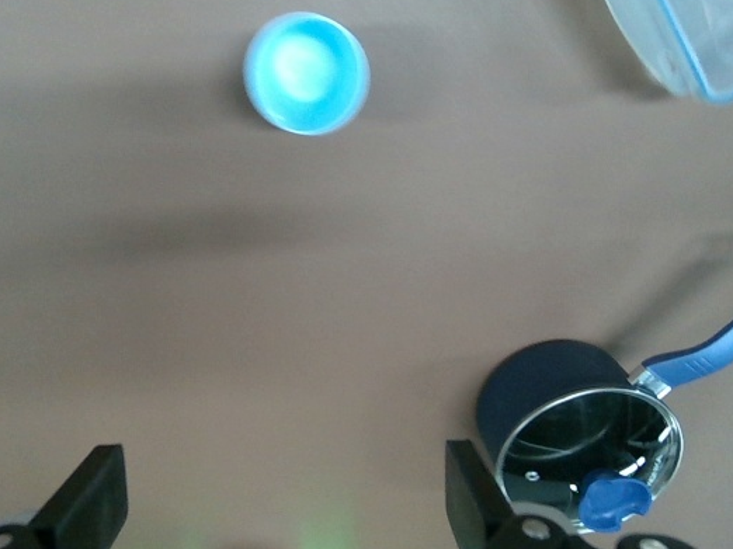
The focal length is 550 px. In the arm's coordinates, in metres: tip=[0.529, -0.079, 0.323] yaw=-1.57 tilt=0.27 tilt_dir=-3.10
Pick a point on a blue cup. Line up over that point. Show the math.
Blue cup: at (306, 69)
Going straight down, the gripper lands at: (301, 178)
Gap right in the picture ≈ 0.006 m
Gap up in the picture ≈ 0.089 m
Picture right, in the arm's axes = (cos(yaw), sin(yaw)) = (cos(-1.57), sin(-1.57)) = (0.001, -1.000)
Picture up, in the arm's axes = (-sin(yaw), cos(yaw)) = (1.000, 0.001)
Move = gap right · picture right + gap up · picture up = 0.006 · (0.001, -1.000) + 0.089 · (1.000, 0.001) = (0.089, -0.006) m
New position = tip + move = (0.529, -0.079) + (0.089, -0.006) = (0.618, -0.085) m
Distance to move = √(0.089² + (-0.006)²) = 0.089 m
Lined up already (within 0.02 m)? 0.089 ≥ 0.02, so no
